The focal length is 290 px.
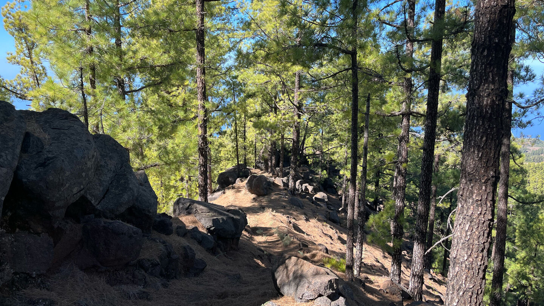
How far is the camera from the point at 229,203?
55.0ft

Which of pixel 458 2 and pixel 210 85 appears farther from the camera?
pixel 210 85

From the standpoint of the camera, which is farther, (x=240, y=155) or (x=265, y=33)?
(x=240, y=155)

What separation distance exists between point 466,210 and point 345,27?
492 cm

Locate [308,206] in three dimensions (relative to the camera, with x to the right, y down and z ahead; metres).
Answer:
(2.62, 3.83, 20.75)

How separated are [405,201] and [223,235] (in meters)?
27.2

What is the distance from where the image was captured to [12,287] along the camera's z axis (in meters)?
4.30

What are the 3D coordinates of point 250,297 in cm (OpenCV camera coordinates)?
(-46, 308, 625)

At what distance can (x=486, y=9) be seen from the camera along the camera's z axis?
436cm

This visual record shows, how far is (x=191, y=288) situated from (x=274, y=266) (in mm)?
1948

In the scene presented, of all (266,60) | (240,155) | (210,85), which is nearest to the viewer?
(266,60)

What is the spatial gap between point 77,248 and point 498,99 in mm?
7508

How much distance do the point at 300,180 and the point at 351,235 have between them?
21.1m

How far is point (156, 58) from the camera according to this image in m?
9.55

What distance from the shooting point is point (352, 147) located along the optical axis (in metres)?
8.61

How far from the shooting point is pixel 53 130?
5.32 meters

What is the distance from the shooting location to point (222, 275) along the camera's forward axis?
769cm

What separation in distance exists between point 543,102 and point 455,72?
2187 mm

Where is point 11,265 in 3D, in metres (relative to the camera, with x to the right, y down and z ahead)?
(-3.87, 1.67, 4.34)

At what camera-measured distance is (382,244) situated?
31.1 ft

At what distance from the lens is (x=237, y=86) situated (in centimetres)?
1948

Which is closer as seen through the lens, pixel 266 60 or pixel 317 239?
pixel 266 60

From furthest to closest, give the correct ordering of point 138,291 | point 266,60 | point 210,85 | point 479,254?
1. point 210,85
2. point 266,60
3. point 138,291
4. point 479,254
